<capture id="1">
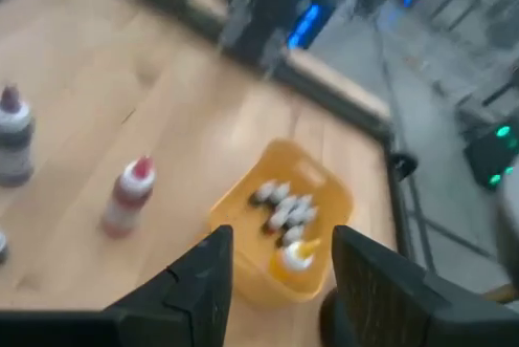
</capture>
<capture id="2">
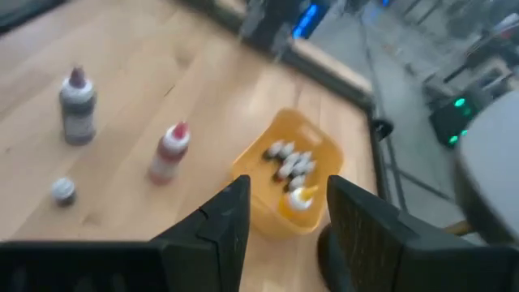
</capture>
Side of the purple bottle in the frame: left.
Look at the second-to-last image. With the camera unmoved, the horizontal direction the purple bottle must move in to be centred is right.
